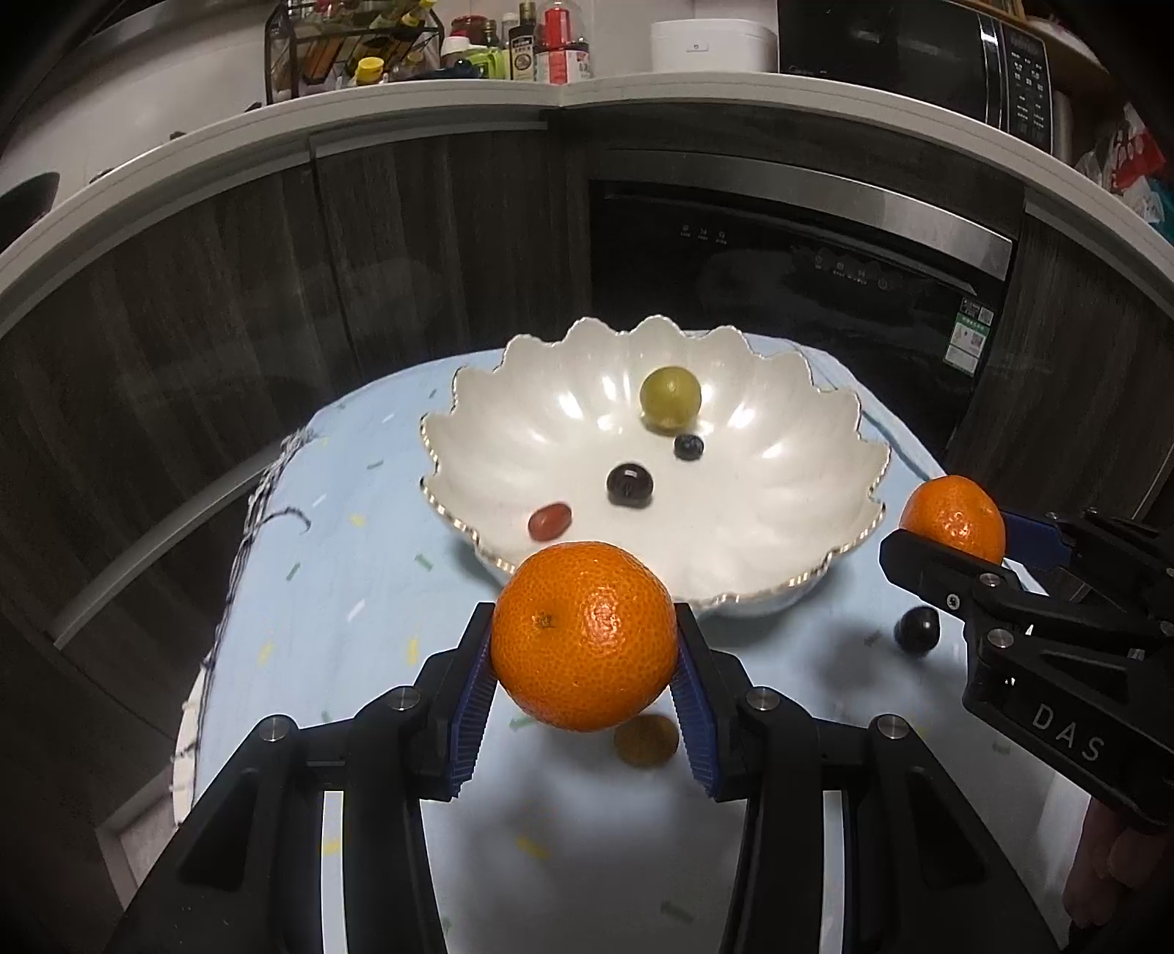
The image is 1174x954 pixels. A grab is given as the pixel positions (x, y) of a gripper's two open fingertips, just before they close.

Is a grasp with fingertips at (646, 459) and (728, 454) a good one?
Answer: Yes

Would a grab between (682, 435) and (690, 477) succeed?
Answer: No

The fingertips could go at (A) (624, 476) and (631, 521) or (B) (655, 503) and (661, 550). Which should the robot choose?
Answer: A

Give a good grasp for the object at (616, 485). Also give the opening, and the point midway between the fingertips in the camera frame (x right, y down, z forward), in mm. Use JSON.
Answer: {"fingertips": [[594, 491], [666, 493]], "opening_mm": 47, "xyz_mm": [34, -6, 293]}

